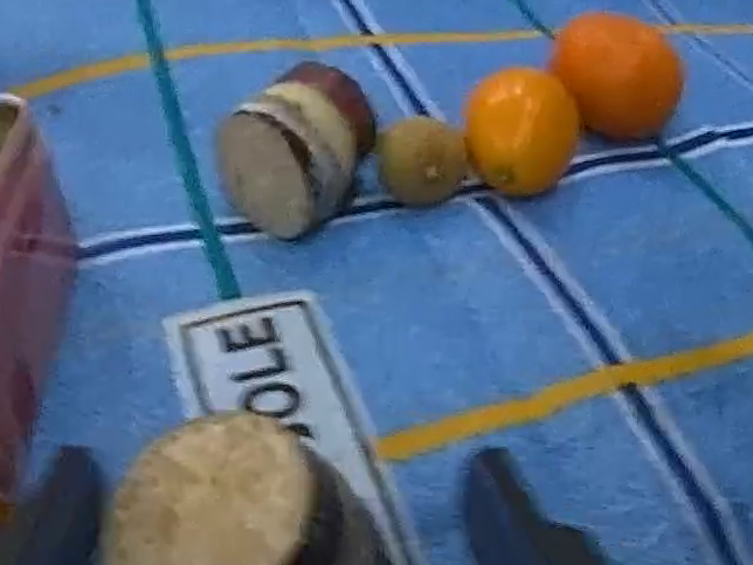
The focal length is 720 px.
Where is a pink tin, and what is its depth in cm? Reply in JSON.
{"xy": [22, 231], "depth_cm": 15.2}
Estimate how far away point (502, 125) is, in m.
0.189
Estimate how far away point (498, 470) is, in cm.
10.2
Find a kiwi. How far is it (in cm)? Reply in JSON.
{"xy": [422, 160], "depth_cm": 18.9}
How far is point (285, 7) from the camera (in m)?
0.260
